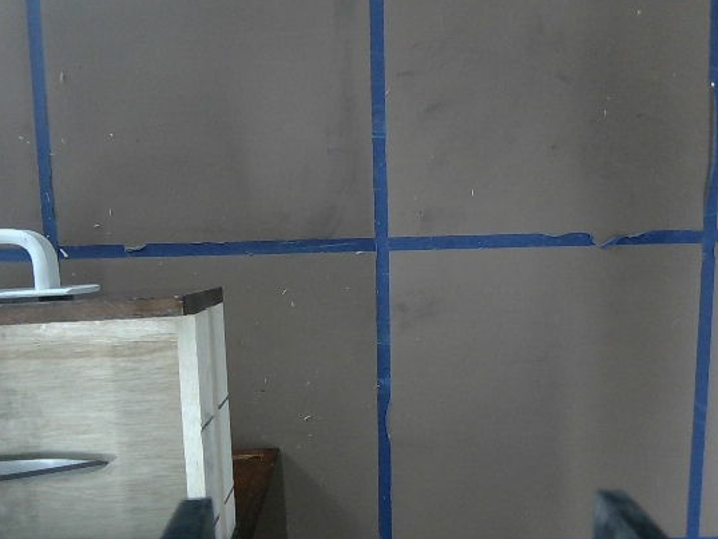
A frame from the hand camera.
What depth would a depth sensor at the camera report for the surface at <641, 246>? 45.0 centimetres
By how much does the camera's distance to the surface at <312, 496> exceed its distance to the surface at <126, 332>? 13.8 centimetres
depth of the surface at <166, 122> 44.0 centimetres
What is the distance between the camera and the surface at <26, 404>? 33.6 centimetres
